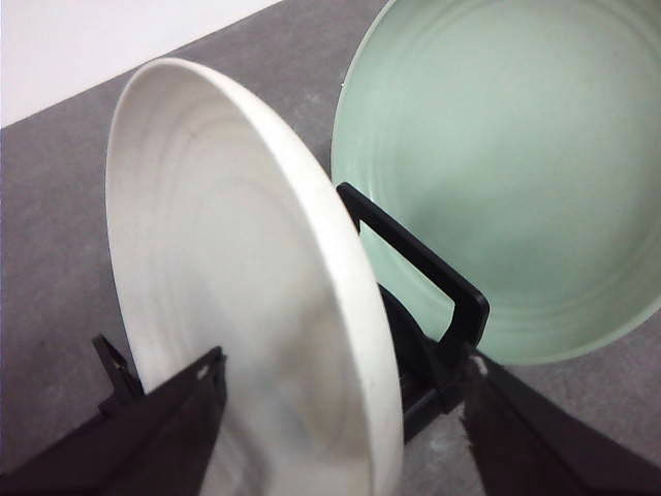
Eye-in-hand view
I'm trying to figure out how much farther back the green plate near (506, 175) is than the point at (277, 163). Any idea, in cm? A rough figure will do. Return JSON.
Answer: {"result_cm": 14}
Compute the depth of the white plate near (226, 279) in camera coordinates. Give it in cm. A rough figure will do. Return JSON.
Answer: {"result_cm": 20}
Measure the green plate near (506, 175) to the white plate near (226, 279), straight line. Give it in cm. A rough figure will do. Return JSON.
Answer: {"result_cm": 15}
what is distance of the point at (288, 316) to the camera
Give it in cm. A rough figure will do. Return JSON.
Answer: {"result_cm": 17}
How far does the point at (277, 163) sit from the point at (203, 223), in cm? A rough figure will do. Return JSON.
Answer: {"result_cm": 11}
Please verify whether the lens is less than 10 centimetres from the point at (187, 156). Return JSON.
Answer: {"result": false}
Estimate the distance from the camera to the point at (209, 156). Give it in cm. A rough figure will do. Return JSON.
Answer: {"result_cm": 18}
